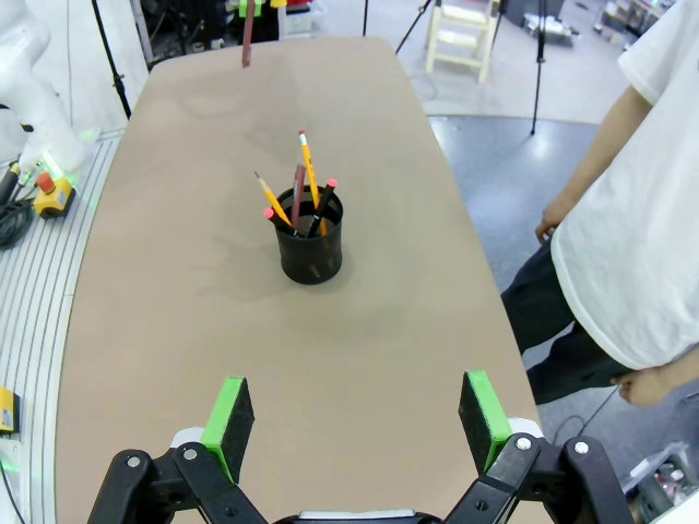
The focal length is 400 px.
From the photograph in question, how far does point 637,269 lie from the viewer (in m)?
0.48

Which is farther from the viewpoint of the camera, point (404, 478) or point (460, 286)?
point (460, 286)

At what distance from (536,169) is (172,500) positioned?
7.748 ft

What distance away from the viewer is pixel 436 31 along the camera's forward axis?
2.29 metres

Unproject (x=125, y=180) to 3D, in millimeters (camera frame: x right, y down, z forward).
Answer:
(-394, -164, 607)

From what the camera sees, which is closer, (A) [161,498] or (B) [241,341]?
(A) [161,498]

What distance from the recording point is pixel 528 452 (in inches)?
3.77

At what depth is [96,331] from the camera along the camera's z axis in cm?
45.9

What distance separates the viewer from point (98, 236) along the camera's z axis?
542mm

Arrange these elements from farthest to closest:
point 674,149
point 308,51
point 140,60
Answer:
point 140,60
point 308,51
point 674,149

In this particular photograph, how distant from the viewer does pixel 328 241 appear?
1.459 feet

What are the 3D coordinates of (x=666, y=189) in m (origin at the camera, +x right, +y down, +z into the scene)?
(0.426, -0.113, 0.402)

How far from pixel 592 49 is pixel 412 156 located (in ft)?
13.90

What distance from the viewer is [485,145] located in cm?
214.1

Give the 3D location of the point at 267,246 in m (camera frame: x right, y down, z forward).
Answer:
(-0.114, -0.038, 0.539)

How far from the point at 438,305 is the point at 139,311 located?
395 millimetres

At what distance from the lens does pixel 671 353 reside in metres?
0.48

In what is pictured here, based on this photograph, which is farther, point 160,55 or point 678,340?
point 160,55

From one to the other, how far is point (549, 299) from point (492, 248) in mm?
1065

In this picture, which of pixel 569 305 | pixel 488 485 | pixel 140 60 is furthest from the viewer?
pixel 140 60

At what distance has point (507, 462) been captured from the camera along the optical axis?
9.3 centimetres

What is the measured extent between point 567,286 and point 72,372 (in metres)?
0.79

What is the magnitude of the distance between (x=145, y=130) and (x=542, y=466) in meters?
0.82
